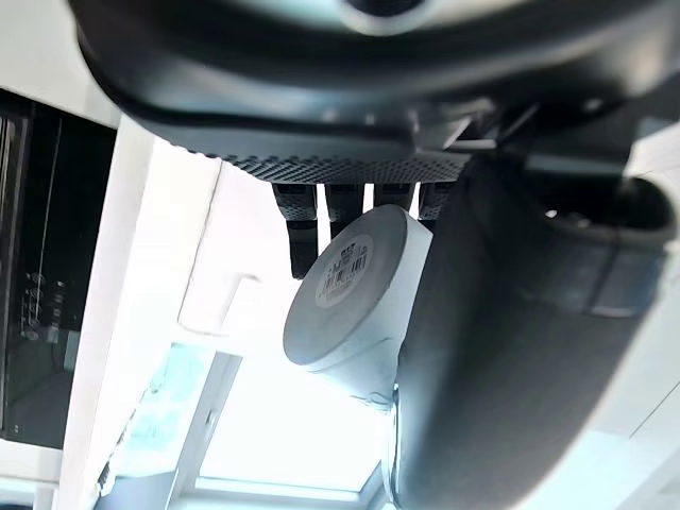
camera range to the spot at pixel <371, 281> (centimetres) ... 9.9
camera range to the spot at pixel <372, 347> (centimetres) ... 9.4
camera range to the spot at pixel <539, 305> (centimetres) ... 4.4
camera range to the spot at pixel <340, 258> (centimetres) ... 12.4
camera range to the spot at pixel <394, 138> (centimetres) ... 5.9
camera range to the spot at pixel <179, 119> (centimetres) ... 5.8
